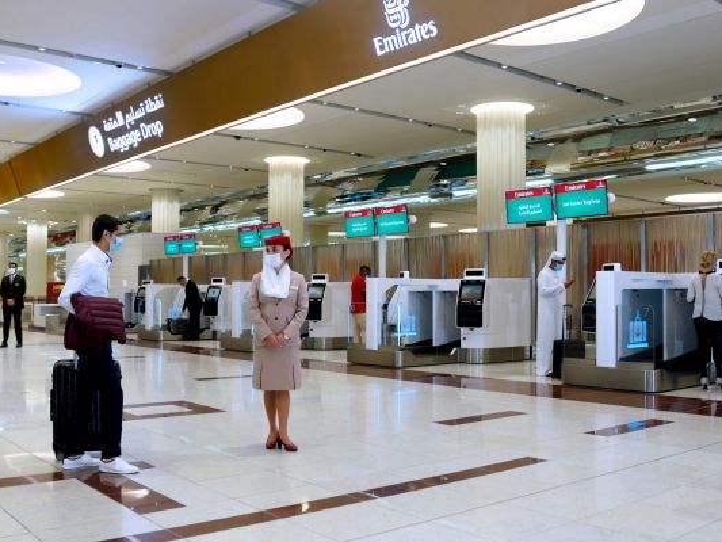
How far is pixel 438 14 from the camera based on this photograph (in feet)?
24.0

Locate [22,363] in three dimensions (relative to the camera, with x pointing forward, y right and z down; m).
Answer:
(12.24, -5.36, 1.47)

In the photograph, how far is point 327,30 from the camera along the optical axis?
875cm

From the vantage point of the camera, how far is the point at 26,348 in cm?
1552

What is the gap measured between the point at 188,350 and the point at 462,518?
40.6 feet

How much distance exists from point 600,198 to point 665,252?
120 inches

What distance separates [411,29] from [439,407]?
3809mm

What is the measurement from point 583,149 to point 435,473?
12560 mm

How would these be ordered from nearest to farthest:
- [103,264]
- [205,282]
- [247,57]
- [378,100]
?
[103,264]
[247,57]
[378,100]
[205,282]

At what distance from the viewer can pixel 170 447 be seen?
18.7 feet

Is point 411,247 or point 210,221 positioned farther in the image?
point 210,221

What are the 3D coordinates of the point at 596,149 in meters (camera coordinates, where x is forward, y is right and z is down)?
(15.69, 4.88, -2.51)

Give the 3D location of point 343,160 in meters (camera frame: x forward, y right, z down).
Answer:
(19.94, -0.45, -2.88)

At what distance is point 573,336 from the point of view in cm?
1384

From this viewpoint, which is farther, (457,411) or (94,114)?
(94,114)

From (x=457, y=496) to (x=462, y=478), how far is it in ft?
1.38

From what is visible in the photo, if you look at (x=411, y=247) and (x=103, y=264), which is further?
(x=411, y=247)

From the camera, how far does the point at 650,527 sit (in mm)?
3671

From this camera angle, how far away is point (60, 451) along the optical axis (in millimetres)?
5185

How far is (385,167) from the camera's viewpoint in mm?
20490

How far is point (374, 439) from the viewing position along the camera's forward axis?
5948 millimetres

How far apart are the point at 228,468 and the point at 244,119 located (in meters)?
6.47

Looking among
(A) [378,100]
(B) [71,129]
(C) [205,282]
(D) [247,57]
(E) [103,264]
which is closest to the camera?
(E) [103,264]
